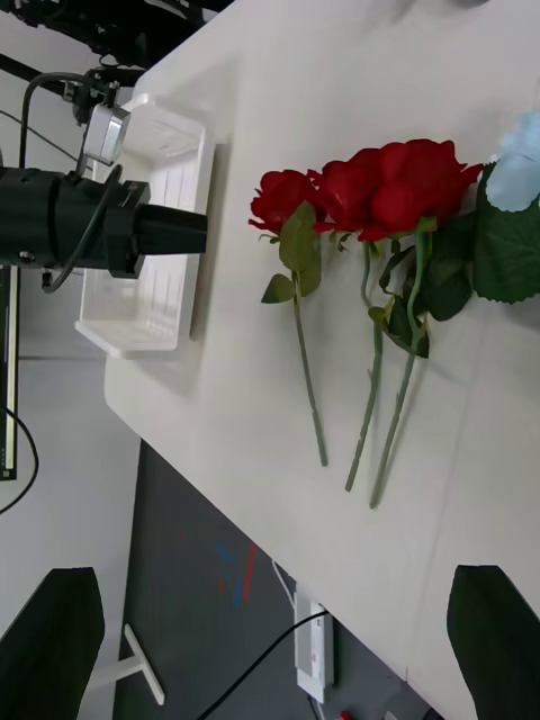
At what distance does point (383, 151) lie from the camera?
0.320 m

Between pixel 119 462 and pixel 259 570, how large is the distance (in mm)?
1247

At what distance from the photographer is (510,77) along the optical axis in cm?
32.5

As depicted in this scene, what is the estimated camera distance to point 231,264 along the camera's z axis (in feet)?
2.043

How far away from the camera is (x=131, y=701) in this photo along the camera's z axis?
9.488 ft

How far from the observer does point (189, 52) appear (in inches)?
29.21

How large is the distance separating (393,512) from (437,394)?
117mm

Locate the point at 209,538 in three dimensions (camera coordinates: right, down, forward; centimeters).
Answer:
(-26.4, 85.7, 213.7)

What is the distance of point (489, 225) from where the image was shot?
0.944 ft

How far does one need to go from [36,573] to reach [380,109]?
2920mm

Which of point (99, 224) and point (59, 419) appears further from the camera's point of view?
point (59, 419)

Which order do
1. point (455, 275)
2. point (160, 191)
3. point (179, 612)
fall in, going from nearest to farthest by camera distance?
point (455, 275)
point (160, 191)
point (179, 612)

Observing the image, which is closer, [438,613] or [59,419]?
[438,613]

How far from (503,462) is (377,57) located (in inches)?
15.30

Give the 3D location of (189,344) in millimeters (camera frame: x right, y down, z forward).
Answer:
(-121, -27, 716)

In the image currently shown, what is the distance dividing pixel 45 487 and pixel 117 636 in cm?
131.1

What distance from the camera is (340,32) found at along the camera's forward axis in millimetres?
464

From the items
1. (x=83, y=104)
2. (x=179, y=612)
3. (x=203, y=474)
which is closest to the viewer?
(x=203, y=474)

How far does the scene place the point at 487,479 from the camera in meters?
0.332

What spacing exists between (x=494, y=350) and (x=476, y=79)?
0.215m

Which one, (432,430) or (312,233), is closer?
(432,430)

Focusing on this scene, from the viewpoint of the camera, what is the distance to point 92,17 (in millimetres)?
927

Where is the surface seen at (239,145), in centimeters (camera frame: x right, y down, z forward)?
(-3.5, -30.2, 61.4)
